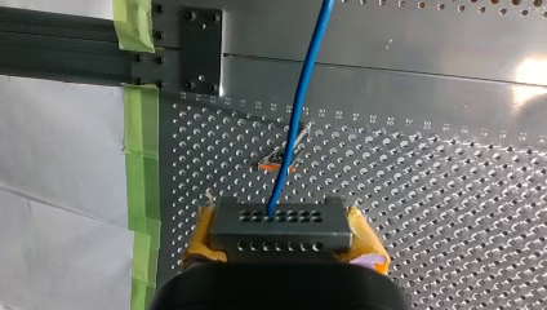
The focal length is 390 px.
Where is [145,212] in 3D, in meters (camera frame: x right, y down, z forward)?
(-0.188, 0.067, 0.564)

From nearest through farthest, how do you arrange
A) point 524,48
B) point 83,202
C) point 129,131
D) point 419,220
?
point 524,48, point 419,220, point 129,131, point 83,202

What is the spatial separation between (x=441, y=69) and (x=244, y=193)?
0.28 m

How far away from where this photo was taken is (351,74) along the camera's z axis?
44.7 cm

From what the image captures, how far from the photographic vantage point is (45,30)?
0.53 metres

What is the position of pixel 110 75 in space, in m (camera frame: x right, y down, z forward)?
(-0.221, -0.121, 0.523)

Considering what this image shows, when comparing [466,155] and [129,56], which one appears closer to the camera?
[466,155]

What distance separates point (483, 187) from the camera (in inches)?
17.70

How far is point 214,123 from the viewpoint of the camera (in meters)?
0.50

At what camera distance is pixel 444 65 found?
0.42 m

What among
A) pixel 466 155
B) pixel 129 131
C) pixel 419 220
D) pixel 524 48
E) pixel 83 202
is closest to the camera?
pixel 524 48

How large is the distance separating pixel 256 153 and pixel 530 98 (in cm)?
31.3

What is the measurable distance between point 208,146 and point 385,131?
0.738ft

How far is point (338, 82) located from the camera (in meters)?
0.45

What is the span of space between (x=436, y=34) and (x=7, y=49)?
0.57m

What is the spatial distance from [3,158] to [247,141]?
403 mm

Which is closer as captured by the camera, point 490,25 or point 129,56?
point 490,25

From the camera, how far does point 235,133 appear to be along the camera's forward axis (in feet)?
1.64

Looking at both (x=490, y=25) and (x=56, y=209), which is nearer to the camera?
(x=490, y=25)

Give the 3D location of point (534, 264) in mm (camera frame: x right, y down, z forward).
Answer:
(308, 116, 461)

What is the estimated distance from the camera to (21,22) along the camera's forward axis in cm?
52.9

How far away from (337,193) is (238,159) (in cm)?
13.6

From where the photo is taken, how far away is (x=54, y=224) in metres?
0.61
